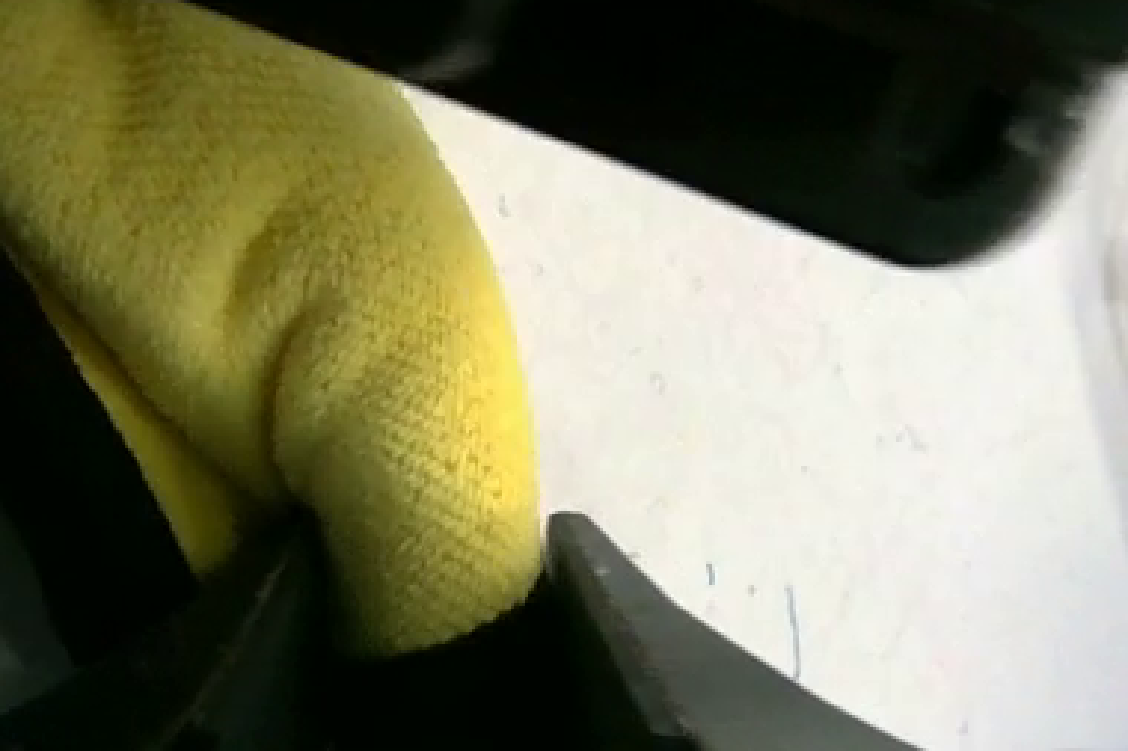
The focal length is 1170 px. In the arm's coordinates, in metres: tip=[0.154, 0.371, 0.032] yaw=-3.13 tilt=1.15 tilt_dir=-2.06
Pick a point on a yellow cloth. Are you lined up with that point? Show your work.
Yellow cloth: pixel (238, 233)
Going straight down, the gripper lands at: (314, 534)
Error right in the image: about -0.041 m
Error up in the image: about 0.031 m
Image right, in the arm's axes = (cos(yaw), sin(yaw)) = (cos(-3.13), sin(-3.13)) = (-1.000, -0.012)
Image up, in the arm's axes = (-sin(yaw), cos(yaw)) = (0.012, -1.000)
Move = error right * image right + error up * image up = -0.041 * (-1.000, -0.012) + 0.031 * (0.012, -1.000) = (0.041, -0.031) m
Goal = tip + move = (0.154, 0.371) + (0.041, -0.031) = (0.195, 0.340) m
Length of the move = sqrt(0.041^2 + (-0.031)^2) = 0.051 m
Lined up (within 0.02 m)? 0.051 >= 0.02, so no
